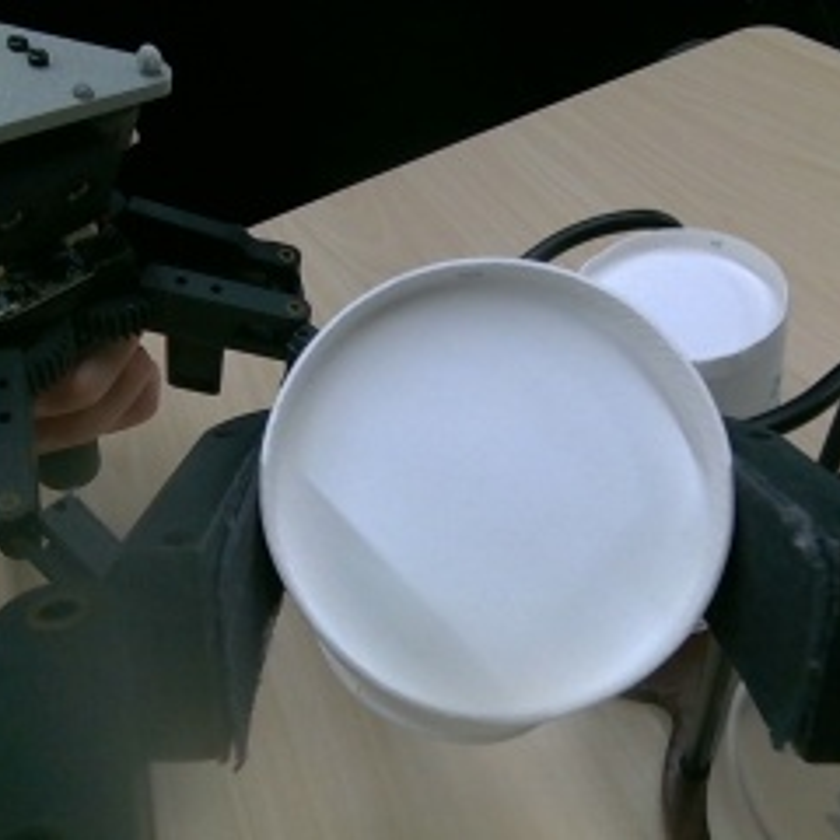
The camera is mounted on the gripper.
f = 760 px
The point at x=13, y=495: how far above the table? 5.9 inches
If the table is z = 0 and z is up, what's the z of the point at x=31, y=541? 5.5 inches
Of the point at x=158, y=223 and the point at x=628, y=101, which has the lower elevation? The point at x=628, y=101
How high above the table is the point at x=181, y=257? 5.7 inches
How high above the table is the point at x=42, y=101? 8.2 inches
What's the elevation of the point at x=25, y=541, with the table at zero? 5.5 inches
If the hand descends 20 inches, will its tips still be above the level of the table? No
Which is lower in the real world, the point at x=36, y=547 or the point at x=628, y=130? The point at x=628, y=130
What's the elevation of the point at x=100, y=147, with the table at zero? 7.6 inches
